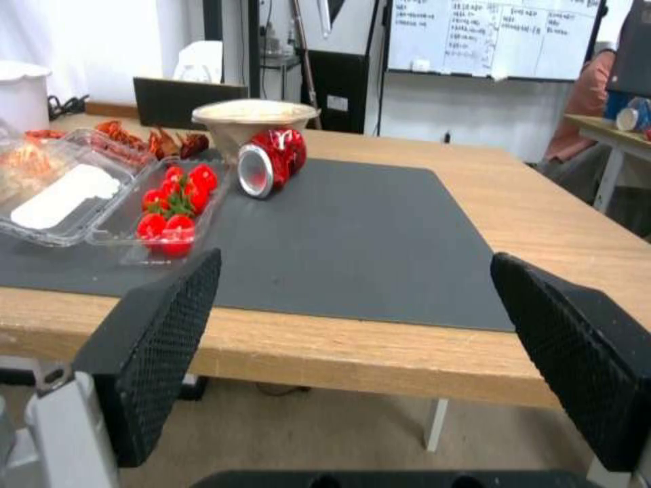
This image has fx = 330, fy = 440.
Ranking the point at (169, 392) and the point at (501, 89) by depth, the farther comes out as the point at (501, 89).
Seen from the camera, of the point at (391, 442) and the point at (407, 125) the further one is the point at (407, 125).
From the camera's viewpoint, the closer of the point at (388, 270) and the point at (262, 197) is the point at (388, 270).
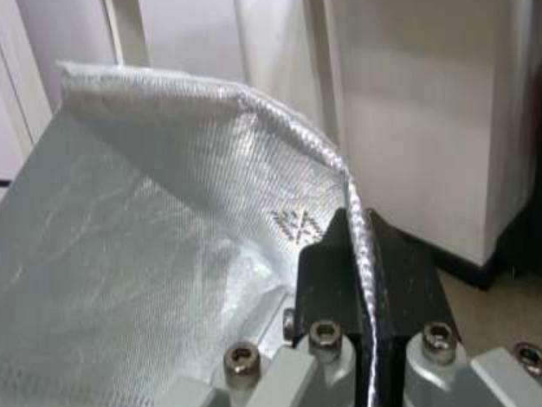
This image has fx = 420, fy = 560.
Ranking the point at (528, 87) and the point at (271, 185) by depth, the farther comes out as the point at (528, 87).
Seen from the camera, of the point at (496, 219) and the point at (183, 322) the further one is the point at (496, 219).
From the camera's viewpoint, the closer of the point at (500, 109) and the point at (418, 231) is the point at (500, 109).
